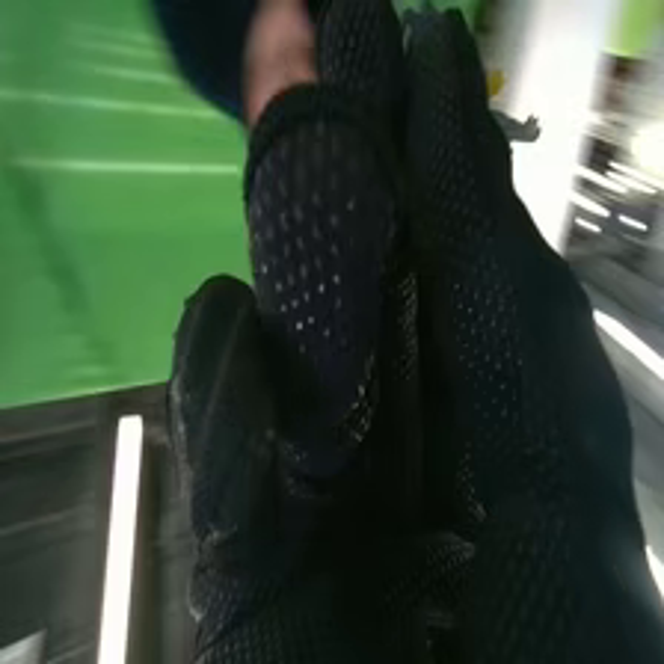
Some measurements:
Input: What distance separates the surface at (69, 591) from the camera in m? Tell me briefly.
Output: It's roughly 1.50 meters from the lens.
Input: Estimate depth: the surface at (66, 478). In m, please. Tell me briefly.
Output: It's 1.76 meters away.
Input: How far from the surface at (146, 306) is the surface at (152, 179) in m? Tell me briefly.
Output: Around 0.26 meters.
